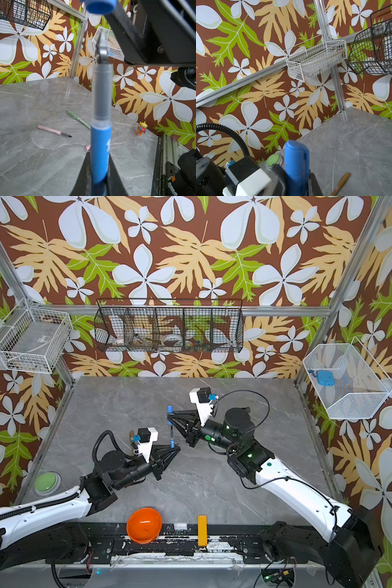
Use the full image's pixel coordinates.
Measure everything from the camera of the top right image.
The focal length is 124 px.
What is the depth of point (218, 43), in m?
0.53
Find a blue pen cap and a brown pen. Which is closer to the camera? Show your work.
Blue pen cap: at (296, 178), depth ≈ 8.2 cm
Brown pen: at (339, 188), depth ≈ 42.0 cm
Depths: 8.2 < 42.0
Closer: blue pen cap
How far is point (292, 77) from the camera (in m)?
0.68
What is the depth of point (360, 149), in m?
0.53
